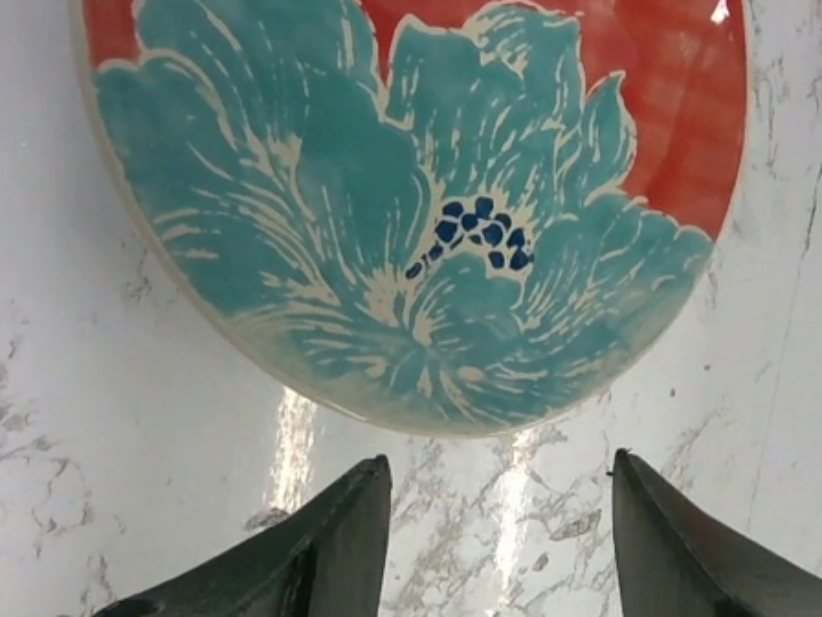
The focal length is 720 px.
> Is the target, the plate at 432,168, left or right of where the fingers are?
Left.
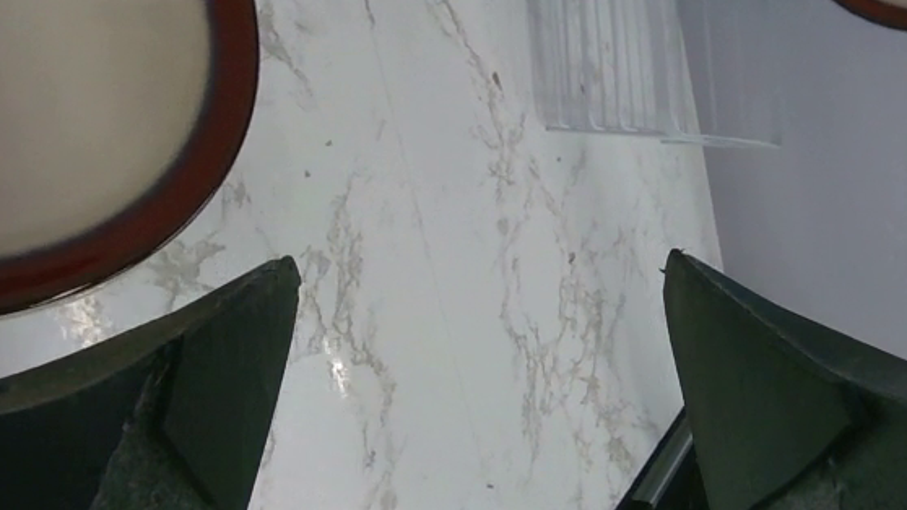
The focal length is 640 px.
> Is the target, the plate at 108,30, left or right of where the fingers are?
Left.
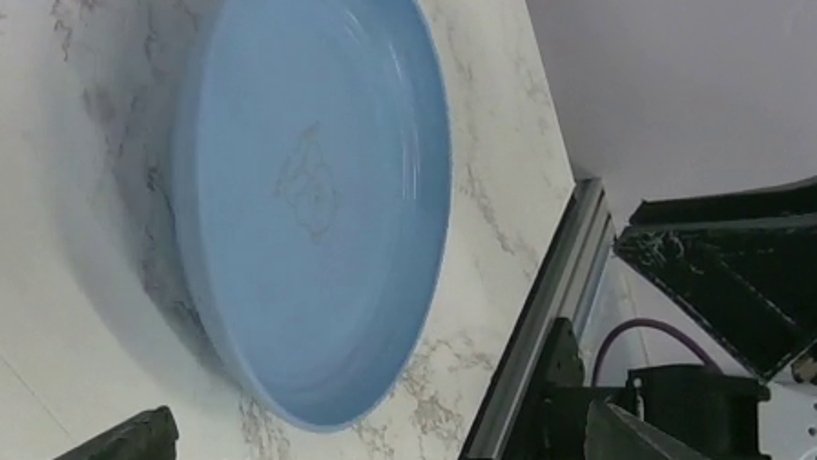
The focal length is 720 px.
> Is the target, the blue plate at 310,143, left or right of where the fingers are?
Left.
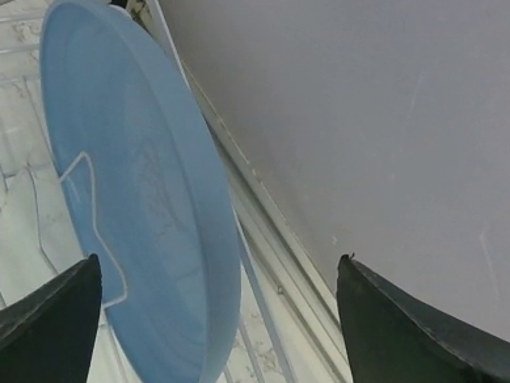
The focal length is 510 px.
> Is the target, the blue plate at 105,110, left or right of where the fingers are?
Left.
